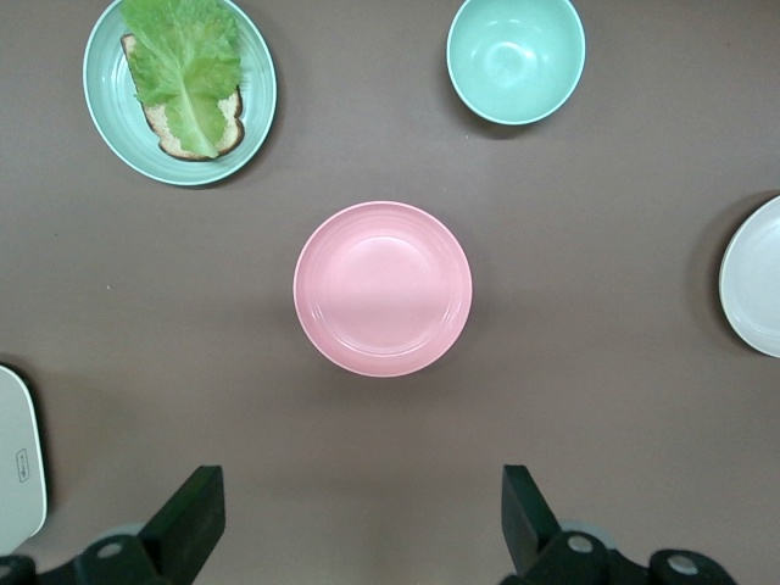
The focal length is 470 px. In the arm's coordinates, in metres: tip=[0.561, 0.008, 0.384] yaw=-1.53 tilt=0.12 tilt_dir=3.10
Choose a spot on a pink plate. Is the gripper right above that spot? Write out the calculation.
Pink plate: pixel (383, 289)
Where the gripper would land: (387, 282)
Offset right in the image ≈ -0.005 m
Offset up in the image ≈ -0.008 m
Image right, in the arm's axes = (cos(yaw), sin(yaw)) = (cos(-1.53), sin(-1.53)) = (0.041, -0.999)
Image up, in the arm's axes = (-sin(yaw), cos(yaw)) = (0.999, 0.041)
Move = offset right × image right + offset up × image up = -0.005 × (0.041, -0.999) + (-0.008) × (0.999, 0.041) = (-0.008, 0.005) m
New position = tip + move = (0.561, 0.008) + (-0.008, 0.005) = (0.553, 0.013) m
Distance to move = √((-0.008)² + 0.005²) = 0.009 m
Lined up (within 0.02 m)? 0.009 < 0.02, so yes
